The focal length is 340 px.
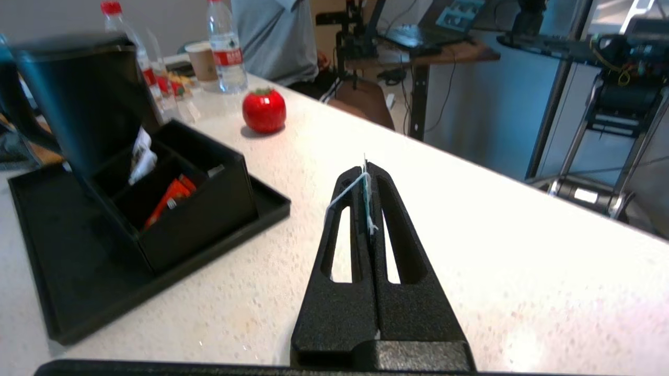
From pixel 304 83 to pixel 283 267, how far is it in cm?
108.5

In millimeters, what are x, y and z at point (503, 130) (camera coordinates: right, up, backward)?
(760, 270, -1531)

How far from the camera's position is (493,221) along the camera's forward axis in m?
0.367

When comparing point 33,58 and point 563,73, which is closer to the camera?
point 33,58

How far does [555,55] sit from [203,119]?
1065 millimetres

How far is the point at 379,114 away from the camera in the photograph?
145.6cm

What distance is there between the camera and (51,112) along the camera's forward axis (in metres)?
0.394

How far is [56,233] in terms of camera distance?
0.401 meters

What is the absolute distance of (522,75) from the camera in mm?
1368

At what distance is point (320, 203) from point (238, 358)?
203mm

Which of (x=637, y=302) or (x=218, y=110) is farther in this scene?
(x=218, y=110)

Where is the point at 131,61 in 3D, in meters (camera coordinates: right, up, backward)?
(-0.252, 0.158, -0.411)

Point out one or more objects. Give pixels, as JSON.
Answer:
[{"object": "thin white string", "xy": [345, 190]}]

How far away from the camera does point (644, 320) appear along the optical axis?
26.0cm

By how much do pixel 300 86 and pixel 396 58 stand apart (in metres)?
0.373

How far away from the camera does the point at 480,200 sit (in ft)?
1.308

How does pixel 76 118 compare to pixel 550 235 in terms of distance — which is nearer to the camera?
pixel 550 235

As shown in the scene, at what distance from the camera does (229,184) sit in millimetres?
338
